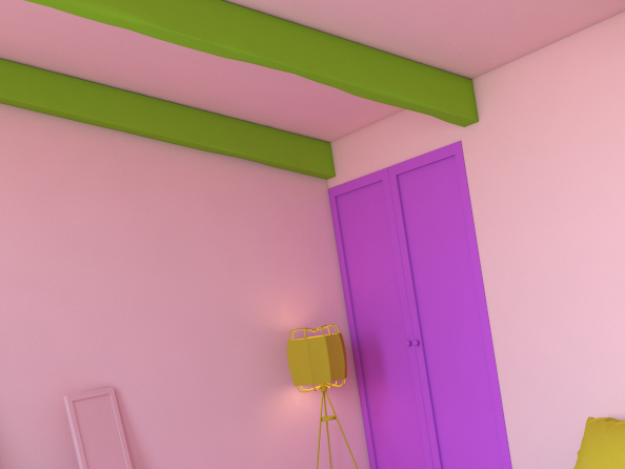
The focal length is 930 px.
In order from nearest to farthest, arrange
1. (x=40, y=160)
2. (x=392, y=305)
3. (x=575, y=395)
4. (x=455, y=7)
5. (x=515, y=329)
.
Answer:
(x=455, y=7) → (x=575, y=395) → (x=515, y=329) → (x=40, y=160) → (x=392, y=305)

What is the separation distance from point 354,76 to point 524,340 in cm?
198

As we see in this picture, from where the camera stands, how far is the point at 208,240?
7.10m

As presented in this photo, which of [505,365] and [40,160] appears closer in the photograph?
[505,365]

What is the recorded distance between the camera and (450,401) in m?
6.64

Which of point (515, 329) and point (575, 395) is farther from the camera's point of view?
point (515, 329)

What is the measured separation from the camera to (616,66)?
17.1 ft

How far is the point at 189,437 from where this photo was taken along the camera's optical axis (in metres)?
6.78

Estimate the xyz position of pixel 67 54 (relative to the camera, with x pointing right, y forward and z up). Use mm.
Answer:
(-1622, 6213, 1192)

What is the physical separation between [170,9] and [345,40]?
1126 millimetres

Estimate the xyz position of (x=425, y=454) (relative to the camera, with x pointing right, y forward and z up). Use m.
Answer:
(0.84, 6.90, -1.64)

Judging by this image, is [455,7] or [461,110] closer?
[455,7]

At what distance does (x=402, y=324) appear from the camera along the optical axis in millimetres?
7056

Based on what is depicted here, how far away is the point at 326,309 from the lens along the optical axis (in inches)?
297

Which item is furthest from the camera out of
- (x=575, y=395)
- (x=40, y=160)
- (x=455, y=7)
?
(x=40, y=160)

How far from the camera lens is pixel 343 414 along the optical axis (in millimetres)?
7488

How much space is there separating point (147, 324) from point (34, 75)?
6.29 ft

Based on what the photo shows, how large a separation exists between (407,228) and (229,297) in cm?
145

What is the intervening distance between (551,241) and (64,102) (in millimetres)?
3426

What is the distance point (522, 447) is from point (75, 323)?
10.3 ft

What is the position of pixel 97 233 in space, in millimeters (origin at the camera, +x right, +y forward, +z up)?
(-1544, 6655, 4)

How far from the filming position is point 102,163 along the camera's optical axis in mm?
6757

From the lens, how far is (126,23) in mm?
5053
